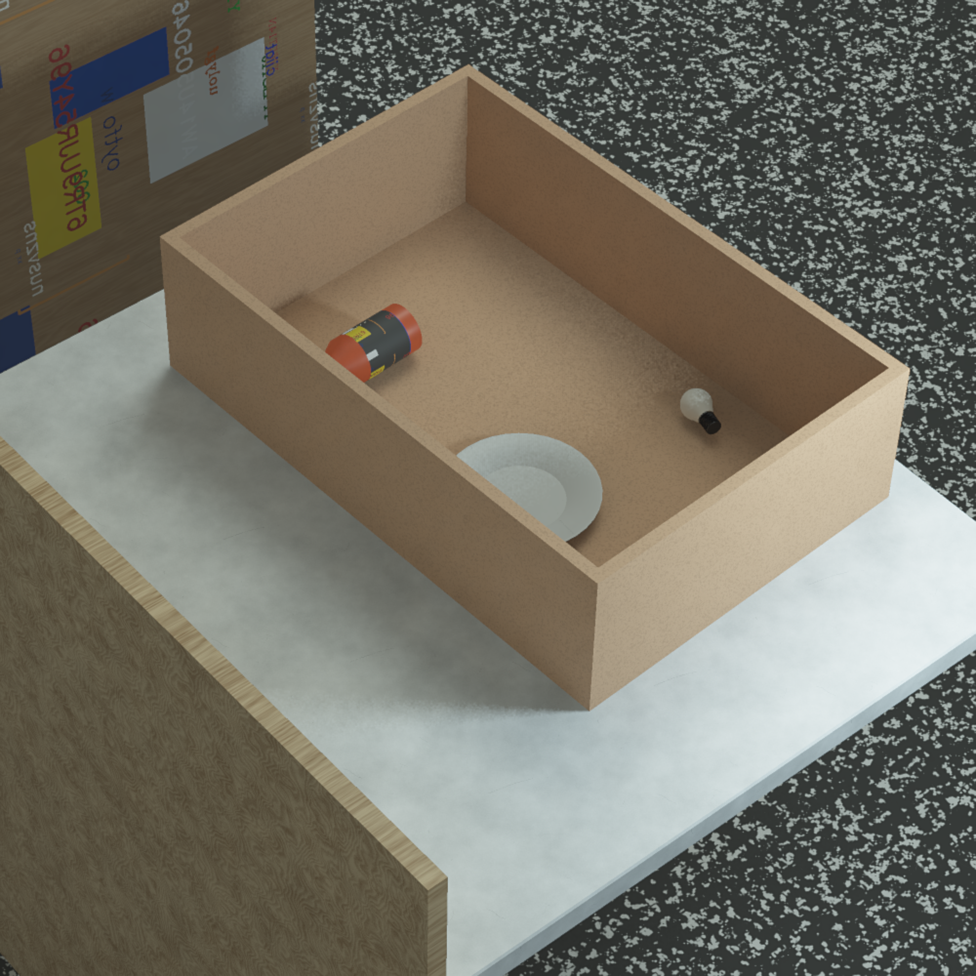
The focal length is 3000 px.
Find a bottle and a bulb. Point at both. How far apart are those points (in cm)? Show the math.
Bottle: pixel (377, 343), depth ≈ 294.3 cm
Bulb: pixel (700, 409), depth ≈ 291.8 cm
Difference across the image ≈ 32.2 cm
Depth difference = 294.3 - 291.8 = 2.5 cm
Total distance = sqrt(difference across the image^2 + depth difference^2) = sqrt(32.2^2 + 2.5^2) = 32.3 cm
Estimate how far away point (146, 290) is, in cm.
351.0
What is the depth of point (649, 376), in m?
2.98
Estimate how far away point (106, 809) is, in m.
2.85
